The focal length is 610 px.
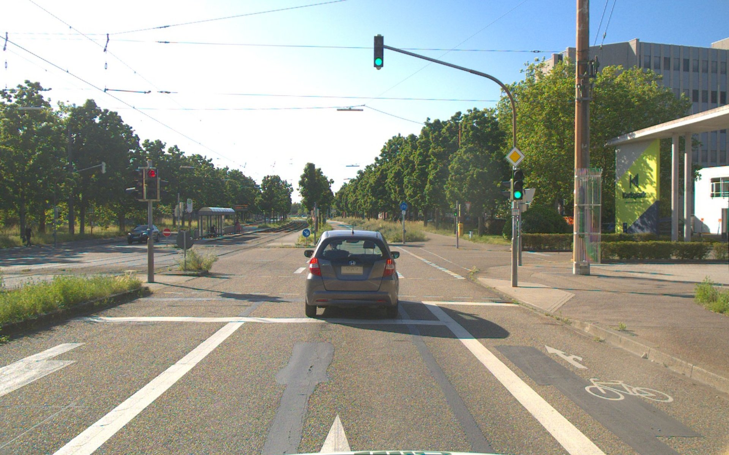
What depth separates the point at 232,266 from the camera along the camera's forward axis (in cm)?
2438

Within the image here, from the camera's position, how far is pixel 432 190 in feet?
212

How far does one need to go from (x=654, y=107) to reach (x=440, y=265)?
3396cm

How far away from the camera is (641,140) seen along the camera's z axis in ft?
159

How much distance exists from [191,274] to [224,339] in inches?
465

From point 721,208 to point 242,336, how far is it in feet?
266

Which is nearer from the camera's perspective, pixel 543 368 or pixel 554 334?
pixel 543 368

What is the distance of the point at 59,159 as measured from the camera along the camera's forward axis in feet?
179

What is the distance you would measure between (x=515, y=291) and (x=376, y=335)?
7941mm

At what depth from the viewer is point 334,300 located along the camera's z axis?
10220 mm

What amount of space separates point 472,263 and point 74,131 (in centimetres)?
5432

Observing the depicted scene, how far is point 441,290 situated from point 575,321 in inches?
231

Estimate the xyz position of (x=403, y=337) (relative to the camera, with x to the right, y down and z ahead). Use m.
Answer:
(0.48, 1.59, 8.97)

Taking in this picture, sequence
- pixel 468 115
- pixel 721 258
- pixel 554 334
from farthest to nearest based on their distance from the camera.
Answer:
pixel 468 115 → pixel 721 258 → pixel 554 334

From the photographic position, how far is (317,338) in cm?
876

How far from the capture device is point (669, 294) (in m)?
14.6

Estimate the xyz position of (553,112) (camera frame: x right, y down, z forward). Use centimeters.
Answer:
(1627, -941, 5444)

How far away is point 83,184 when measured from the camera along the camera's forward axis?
6525 centimetres

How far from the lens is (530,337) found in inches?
363

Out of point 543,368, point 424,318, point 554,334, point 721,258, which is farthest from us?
point 721,258

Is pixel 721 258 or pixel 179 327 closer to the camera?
pixel 179 327

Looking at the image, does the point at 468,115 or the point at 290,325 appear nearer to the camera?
the point at 290,325

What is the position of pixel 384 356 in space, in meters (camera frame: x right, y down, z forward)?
(0.18, 1.56, 7.53)
